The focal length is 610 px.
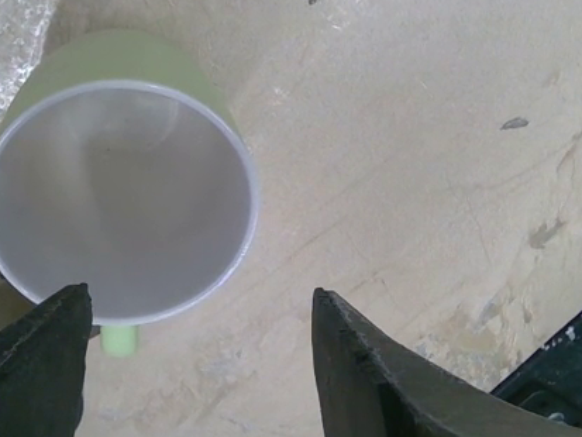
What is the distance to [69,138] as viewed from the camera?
25.6 cm

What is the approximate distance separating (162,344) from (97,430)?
0.245ft

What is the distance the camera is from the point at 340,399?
0.114m

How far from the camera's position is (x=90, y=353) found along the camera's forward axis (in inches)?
12.74

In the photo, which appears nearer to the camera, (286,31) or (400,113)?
(286,31)

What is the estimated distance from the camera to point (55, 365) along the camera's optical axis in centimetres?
11.3

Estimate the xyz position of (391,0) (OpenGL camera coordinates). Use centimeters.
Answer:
(4.3, 9.5, -26.5)

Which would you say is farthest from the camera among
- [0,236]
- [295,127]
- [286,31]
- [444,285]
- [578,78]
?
[444,285]

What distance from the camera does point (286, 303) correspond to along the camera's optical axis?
33.8cm

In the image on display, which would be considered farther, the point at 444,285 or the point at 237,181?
the point at 444,285

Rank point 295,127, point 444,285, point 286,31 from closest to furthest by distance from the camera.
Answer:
point 286,31 < point 295,127 < point 444,285

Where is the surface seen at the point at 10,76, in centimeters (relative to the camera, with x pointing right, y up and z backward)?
(-11.7, 5.9, -24.0)

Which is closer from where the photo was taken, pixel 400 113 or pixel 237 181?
pixel 237 181

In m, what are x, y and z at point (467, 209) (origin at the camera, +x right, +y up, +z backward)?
(0.093, 0.005, -0.334)

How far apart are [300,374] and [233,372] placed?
0.138 feet

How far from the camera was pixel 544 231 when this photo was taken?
356mm

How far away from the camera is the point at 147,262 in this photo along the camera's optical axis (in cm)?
21.1

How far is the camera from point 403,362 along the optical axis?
100 mm

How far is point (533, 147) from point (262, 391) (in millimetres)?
205

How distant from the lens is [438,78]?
0.290 m

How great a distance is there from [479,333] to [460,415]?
0.327 m

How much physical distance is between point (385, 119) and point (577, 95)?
10.1cm

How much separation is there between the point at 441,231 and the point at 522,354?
124 mm
